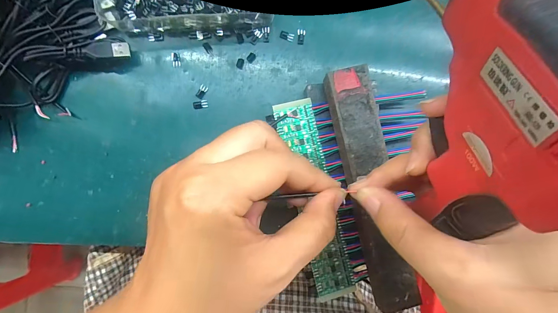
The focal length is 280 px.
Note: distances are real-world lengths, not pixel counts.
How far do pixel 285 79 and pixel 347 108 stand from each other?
0.216 feet

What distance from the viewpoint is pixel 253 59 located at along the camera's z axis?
246 mm

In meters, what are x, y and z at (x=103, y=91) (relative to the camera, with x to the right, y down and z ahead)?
(-0.151, -0.056, 0.241)

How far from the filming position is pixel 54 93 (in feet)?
0.77

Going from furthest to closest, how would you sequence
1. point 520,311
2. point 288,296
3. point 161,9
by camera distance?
1. point 288,296
2. point 161,9
3. point 520,311

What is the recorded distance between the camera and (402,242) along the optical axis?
134 millimetres

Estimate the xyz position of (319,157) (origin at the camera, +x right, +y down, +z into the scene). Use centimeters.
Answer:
(3.3, 0.1, 23.2)

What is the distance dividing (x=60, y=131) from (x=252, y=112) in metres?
0.17

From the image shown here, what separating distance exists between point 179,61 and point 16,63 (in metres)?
0.12

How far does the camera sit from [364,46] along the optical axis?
0.831 ft

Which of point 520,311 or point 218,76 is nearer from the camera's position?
point 520,311

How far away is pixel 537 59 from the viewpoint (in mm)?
79

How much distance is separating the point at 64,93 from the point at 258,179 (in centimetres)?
21.7

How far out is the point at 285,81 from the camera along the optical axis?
0.814 ft

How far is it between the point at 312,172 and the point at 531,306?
107 mm

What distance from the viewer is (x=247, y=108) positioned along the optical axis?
0.25 meters

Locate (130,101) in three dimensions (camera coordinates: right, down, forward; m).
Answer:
(-0.128, -0.047, 0.241)

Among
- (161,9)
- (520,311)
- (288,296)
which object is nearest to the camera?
(520,311)

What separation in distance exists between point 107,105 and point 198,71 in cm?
8.4

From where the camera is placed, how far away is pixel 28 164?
0.24 meters

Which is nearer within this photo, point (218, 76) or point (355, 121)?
point (355, 121)

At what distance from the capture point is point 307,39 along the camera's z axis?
0.25 m

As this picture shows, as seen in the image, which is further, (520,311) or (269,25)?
(269,25)
